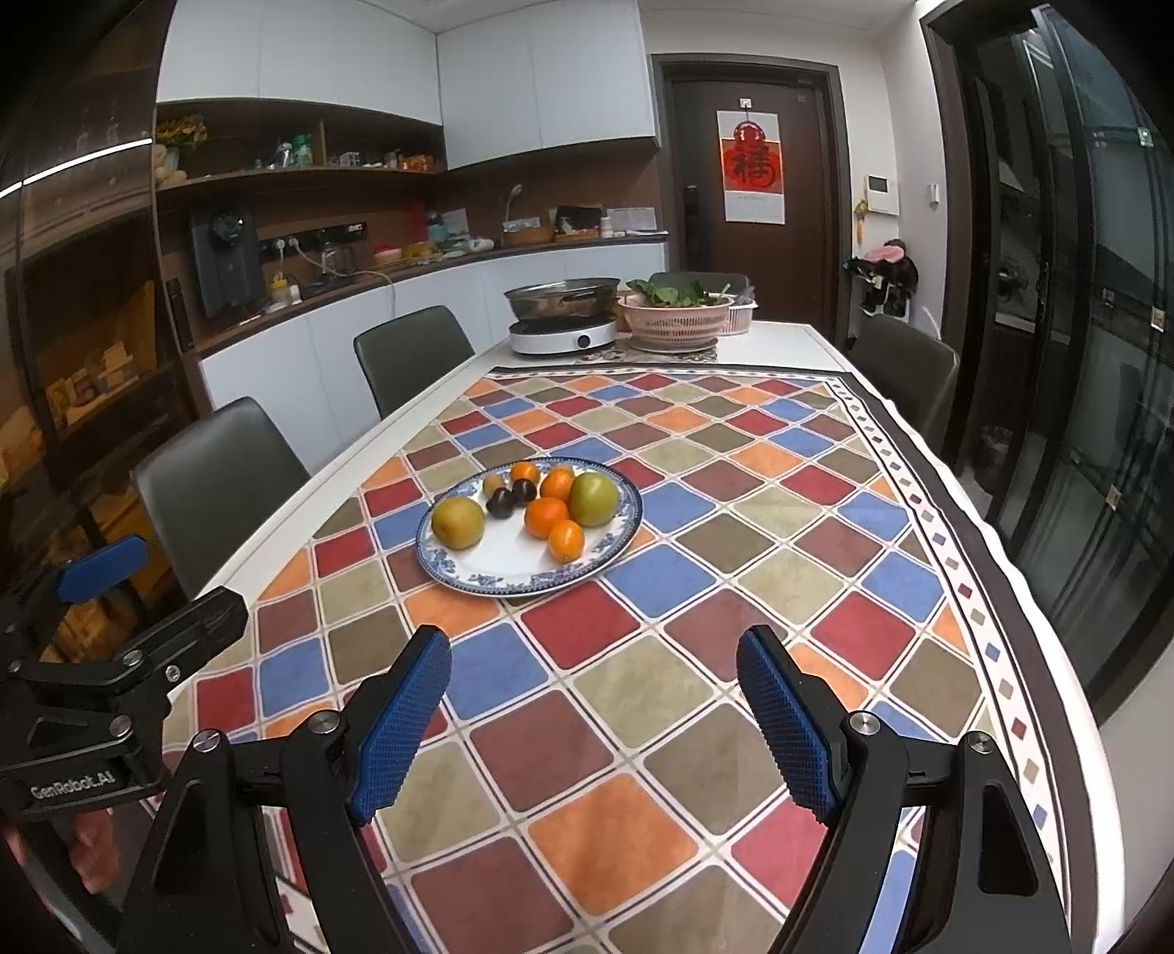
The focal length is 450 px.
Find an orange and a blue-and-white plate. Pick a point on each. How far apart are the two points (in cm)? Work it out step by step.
Orange: pixel (544, 511), depth ~ 40.3 cm
Blue-and-white plate: pixel (507, 564), depth ~ 39.0 cm
Difference in the image plane ~ 5.6 cm
Depth difference = 40.3 - 39.0 = 1.3 cm
Distance = sqrt(difference in the image plane**2 + depth difference**2) = sqrt(5.6**2 + 1.3**2) = 5.7 cm
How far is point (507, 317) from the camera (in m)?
2.07
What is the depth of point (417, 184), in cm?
180.9
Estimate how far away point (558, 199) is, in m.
1.95
